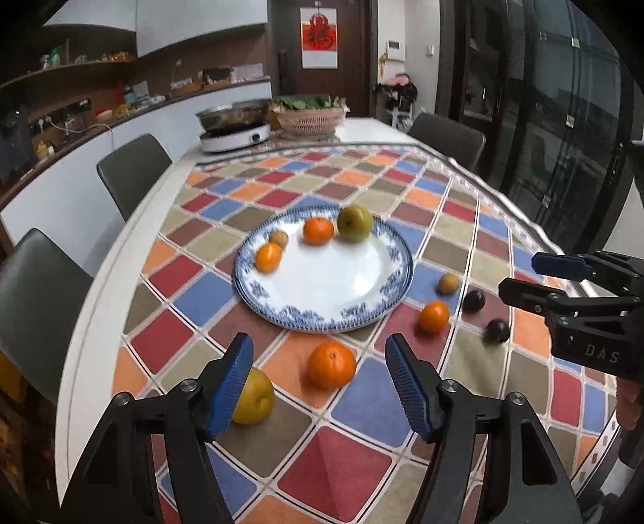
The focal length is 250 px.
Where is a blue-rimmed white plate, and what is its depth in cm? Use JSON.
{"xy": [322, 291], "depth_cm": 27.2}
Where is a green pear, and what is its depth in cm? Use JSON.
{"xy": [353, 223], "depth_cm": 30.7}
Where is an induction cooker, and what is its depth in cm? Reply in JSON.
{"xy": [234, 136], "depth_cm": 63.3}
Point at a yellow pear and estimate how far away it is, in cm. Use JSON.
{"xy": [254, 400], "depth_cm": 15.6}
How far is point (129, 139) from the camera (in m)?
0.946
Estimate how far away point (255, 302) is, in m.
0.251
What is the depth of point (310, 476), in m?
0.143
